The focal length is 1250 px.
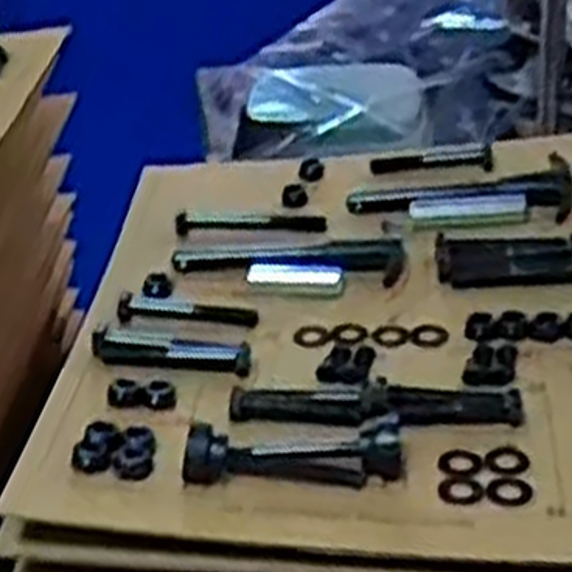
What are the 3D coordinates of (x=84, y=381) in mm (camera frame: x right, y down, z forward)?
(-99, 47, 610)

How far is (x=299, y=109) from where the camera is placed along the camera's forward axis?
1942 mm

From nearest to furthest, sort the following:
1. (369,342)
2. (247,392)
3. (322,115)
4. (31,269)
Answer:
1. (247,392)
2. (369,342)
3. (31,269)
4. (322,115)

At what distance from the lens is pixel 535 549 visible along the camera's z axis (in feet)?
1.64

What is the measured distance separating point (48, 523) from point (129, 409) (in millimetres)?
84

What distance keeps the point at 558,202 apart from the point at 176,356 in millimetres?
250

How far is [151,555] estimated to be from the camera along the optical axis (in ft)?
1.71

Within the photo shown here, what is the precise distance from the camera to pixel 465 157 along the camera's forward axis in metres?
0.79

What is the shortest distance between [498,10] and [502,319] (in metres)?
2.30

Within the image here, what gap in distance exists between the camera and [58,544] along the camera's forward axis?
0.52 metres

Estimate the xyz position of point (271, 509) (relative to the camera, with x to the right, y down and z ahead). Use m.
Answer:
(-0.006, 0.095, 0.530)

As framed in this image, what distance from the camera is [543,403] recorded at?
58.2 centimetres

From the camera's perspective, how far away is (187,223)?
75.9 centimetres

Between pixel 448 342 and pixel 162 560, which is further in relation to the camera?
pixel 448 342

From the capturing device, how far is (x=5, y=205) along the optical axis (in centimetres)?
69.3

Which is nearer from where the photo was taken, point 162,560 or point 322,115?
point 162,560

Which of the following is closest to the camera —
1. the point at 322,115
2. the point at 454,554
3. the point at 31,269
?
the point at 454,554

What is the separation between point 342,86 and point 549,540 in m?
1.51

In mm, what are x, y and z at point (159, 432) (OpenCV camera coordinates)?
(-58, 67, 566)

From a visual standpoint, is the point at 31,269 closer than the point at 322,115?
Yes

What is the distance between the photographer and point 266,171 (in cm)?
80.9

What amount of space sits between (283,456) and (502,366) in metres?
0.13

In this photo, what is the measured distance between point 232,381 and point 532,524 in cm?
16.4
